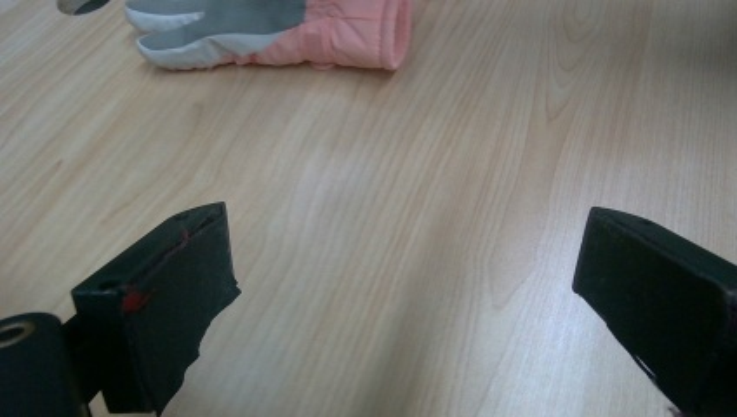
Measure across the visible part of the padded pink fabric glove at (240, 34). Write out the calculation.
True size ≈ 18.2 cm
Edges: (146, 34), (409, 34)
Size in the image = 409 - 146 = 263 px
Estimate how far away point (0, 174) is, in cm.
24.3
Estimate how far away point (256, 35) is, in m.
0.247
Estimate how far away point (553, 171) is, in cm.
22.3
